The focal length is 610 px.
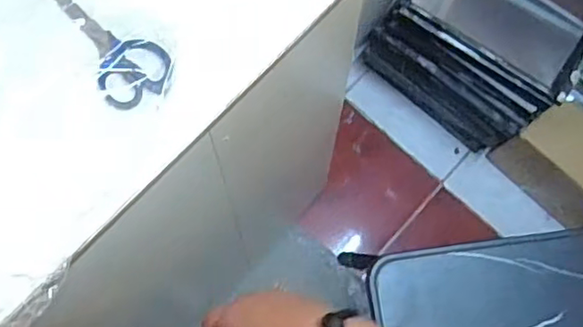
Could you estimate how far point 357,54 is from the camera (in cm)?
138.0

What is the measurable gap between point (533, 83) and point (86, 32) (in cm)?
86.4

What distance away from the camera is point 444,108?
1323mm

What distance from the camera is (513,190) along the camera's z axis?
138.5 centimetres

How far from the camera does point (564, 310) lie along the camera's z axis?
638mm

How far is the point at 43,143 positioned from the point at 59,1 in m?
0.138

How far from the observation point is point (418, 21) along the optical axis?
119.5cm

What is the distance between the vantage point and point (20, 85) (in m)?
0.528

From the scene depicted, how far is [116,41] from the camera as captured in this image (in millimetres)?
545

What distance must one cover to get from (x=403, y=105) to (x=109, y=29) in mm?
963

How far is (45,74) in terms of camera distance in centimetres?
53.3

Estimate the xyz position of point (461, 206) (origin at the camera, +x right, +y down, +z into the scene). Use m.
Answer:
(0.355, 0.084, 1.322)

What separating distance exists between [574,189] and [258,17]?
0.908m

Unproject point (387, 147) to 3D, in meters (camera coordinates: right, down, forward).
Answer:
(0.215, -0.041, 1.388)

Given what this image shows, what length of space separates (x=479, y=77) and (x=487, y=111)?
0.073m

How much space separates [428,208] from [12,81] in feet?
3.107

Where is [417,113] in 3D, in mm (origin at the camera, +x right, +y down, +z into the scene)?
(285, -119, 1404)

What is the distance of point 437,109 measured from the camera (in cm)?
135.0
